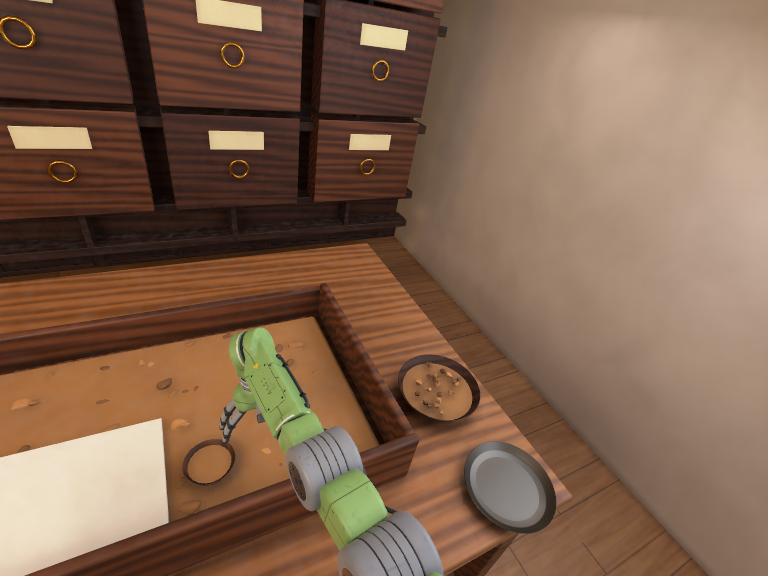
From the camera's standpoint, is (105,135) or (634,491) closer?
(105,135)

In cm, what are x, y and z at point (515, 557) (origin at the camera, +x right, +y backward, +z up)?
(55.9, -168.5, -114.5)

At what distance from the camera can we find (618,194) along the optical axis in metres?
1.85

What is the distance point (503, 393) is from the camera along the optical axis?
7.933 ft

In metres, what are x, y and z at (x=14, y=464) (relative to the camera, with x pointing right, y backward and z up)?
(-0.847, -0.909, -0.404)

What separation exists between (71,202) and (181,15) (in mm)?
969

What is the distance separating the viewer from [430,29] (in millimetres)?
2091

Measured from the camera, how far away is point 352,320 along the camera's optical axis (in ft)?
5.25

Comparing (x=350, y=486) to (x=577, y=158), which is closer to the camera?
(x=350, y=486)

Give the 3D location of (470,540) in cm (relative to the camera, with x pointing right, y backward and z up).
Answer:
(21.8, -100.1, -63.7)

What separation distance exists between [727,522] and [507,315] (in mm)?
1393

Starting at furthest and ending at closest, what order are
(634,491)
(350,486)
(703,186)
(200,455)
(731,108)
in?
(634,491) > (703,186) > (731,108) > (200,455) > (350,486)

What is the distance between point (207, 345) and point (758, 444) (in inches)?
81.39

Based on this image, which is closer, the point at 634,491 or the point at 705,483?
the point at 705,483

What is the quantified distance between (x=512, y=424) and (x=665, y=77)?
4.987ft

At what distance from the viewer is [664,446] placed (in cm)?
183.7

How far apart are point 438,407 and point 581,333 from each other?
125.3cm

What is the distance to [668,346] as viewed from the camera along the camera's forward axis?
5.759 feet

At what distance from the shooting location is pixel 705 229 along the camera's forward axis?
1567mm

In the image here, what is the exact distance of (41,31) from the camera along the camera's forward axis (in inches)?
57.76

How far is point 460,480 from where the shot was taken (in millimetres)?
1126

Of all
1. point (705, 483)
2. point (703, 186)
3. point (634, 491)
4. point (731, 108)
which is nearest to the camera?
point (731, 108)

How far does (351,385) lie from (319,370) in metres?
0.12
